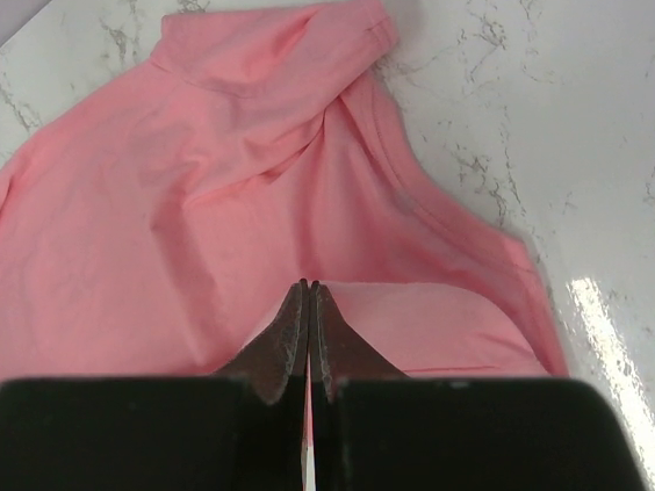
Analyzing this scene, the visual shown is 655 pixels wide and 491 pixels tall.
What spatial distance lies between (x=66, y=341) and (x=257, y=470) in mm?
463

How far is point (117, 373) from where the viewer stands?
0.40m

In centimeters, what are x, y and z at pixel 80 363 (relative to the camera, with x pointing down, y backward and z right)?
(11.3, -42.5, -23.5)

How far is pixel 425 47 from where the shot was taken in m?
0.28

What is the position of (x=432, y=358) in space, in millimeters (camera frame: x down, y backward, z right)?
(70, -285, 65)

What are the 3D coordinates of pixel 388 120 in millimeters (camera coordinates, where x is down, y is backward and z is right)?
(-81, -293, 39)

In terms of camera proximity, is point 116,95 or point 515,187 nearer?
point 515,187

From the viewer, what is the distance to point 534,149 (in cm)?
26.1

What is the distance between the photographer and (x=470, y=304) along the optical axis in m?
0.28

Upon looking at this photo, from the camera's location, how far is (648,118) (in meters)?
0.24

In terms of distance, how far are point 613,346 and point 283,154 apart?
0.23m

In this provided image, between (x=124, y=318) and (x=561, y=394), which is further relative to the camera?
(x=124, y=318)

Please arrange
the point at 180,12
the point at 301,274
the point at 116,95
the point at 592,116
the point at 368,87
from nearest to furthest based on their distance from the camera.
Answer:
the point at 592,116 → the point at 368,87 → the point at 301,274 → the point at 180,12 → the point at 116,95

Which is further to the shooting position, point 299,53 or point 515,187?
point 299,53

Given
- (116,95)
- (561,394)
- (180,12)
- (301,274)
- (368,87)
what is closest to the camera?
(561,394)

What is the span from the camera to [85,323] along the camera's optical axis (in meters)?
0.42

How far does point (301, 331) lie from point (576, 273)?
0.21m

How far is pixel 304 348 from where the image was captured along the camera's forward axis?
0.10 meters

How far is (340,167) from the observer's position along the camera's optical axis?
1.013 feet

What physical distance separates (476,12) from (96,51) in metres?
0.33

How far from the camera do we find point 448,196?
0.28 metres

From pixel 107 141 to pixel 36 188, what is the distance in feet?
0.36

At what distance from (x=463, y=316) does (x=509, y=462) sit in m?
0.26
